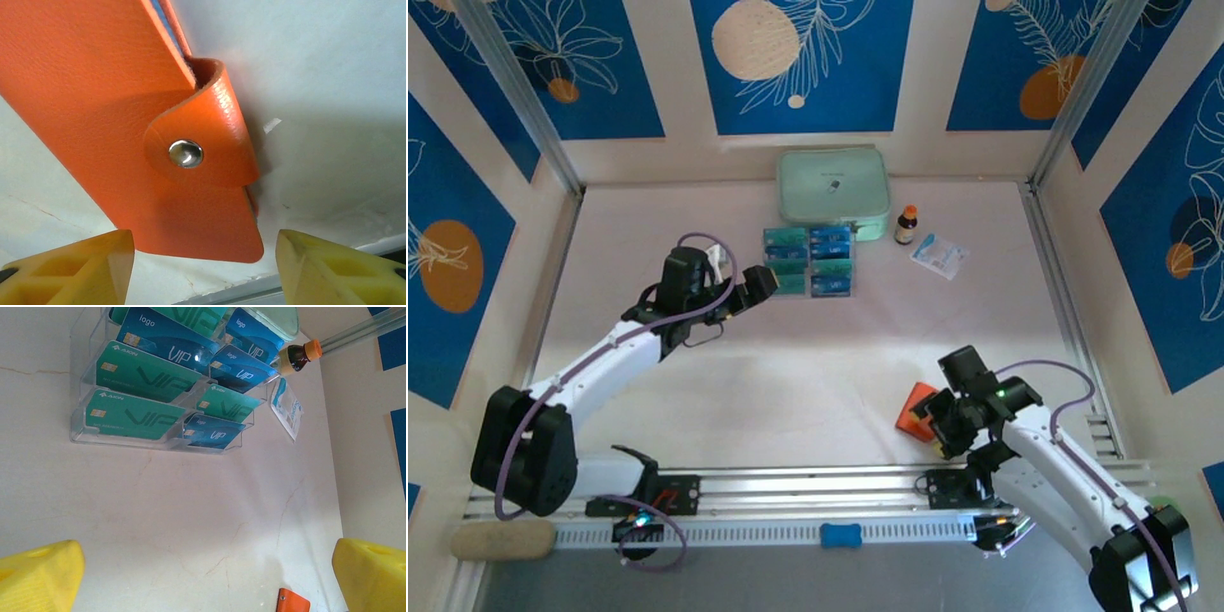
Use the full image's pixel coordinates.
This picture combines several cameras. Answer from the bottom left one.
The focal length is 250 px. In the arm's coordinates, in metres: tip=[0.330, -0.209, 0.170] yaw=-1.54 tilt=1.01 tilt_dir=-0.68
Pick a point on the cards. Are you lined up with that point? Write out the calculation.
Cards: at (146, 374)
Going straight down, the gripper lands at: (71, 537)
Error right in the picture ≈ 0.024 m
Error up in the picture ≈ 0.129 m
Picture right, in the arm's axes = (cos(yaw), sin(yaw)) = (cos(-1.54), sin(-1.54)) = (0.031, -1.000)
Picture up, in the arm's axes = (-sin(yaw), cos(yaw)) = (1.000, 0.031)
Move = error right * picture right + error up * picture up = 0.024 * (0.031, -1.000) + 0.129 * (1.000, 0.031) = (0.130, -0.020) m
New position = tip + move = (0.330, -0.209) + (0.130, -0.020) = (0.460, -0.229) m
Distance to move = sqrt(0.130^2 + (-0.020)^2) = 0.132 m
Lined up (within 0.02 m)? 0.132 >= 0.02, so no
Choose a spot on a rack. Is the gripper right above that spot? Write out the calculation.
Rack: at (78, 431)
Going straight down, the gripper lands at: (71, 537)
Error right in the picture ≈ -0.008 m, ignoring height (the point only appears right of the landing spot because of the viewpoint)
Error up in the picture ≈ 0.084 m
Picture right, in the arm's axes = (cos(yaw), sin(yaw)) = (cos(-1.54), sin(-1.54)) = (0.031, -1.000)
Picture up, in the arm's axes = (-sin(yaw), cos(yaw)) = (1.000, 0.031)
Move = error right * picture right + error up * picture up = -0.008 * (0.031, -1.000) + 0.084 * (1.000, 0.031) = (0.084, 0.011) m
New position = tip + move = (0.330, -0.209) + (0.084, 0.011) = (0.414, -0.198) m
Distance to move = sqrt(0.084^2 + 0.011^2) = 0.085 m
Lined up (within 0.02 m)? 0.085 >= 0.02, so no
